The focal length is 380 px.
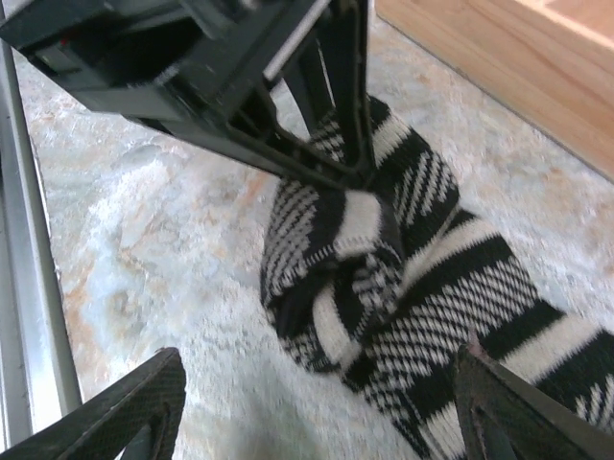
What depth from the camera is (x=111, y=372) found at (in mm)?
138

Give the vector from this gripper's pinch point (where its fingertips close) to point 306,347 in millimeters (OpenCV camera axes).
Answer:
(-3, 0, 16)

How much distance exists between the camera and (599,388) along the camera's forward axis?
0.11 metres

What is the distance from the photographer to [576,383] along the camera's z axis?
110 mm

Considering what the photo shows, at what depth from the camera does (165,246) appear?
0.17 m

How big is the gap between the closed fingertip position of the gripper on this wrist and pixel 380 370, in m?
0.03

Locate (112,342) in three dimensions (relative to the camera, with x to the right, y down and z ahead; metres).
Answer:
(-0.077, 0.044, 0.145)

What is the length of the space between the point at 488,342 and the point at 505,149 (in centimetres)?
11.6

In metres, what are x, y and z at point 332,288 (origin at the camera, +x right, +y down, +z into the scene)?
(0.006, 0.017, 0.107)

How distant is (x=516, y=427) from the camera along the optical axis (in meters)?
0.07

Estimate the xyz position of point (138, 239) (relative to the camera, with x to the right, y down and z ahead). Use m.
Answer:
(-0.079, 0.004, 0.171)

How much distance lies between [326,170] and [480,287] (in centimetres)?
6.7

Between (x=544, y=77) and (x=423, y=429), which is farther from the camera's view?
(x=544, y=77)

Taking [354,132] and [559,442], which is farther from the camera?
[354,132]

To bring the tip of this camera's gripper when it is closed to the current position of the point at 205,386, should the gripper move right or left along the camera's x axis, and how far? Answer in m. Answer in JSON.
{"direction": "left", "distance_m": 0.040}

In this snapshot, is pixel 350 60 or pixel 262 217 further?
pixel 262 217

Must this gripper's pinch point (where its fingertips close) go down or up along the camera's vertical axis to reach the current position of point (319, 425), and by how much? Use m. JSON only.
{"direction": "down", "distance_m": 0.031}

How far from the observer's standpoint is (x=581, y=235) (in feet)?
0.54

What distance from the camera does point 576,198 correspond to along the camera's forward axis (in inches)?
6.86

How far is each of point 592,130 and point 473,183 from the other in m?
0.06

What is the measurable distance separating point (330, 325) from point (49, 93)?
0.24 metres

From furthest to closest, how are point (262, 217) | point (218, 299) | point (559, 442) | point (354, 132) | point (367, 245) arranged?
1. point (262, 217)
2. point (218, 299)
3. point (354, 132)
4. point (367, 245)
5. point (559, 442)

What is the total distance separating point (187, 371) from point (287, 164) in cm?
8.9

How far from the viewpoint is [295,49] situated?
3.13 inches

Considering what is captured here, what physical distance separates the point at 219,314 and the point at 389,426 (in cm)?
7.5

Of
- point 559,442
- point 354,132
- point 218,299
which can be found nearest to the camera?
point 559,442

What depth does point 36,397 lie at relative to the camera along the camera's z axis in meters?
0.14
